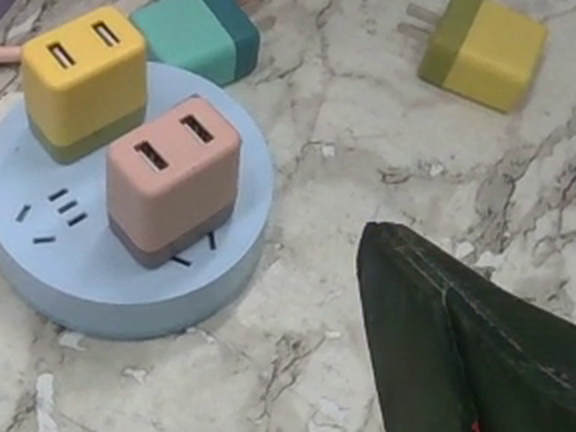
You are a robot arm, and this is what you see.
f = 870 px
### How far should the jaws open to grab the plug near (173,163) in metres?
0.049m

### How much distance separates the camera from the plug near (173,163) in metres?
0.268m

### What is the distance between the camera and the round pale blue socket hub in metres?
0.297m

